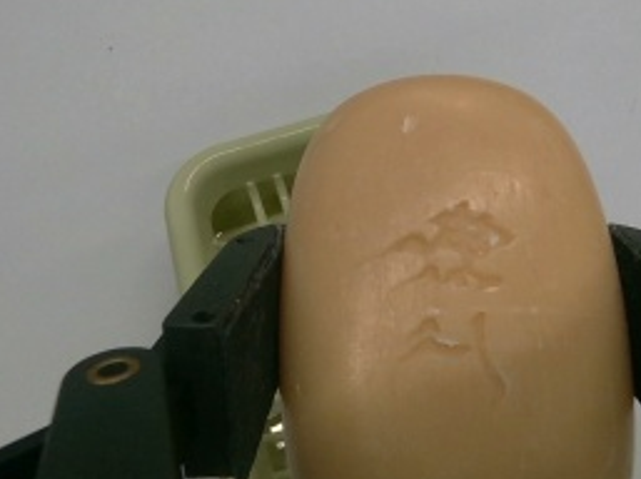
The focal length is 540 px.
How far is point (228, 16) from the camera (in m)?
0.23
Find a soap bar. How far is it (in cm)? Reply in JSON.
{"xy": [457, 375], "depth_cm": 7.0}
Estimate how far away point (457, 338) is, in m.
0.07
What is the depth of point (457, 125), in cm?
8.4
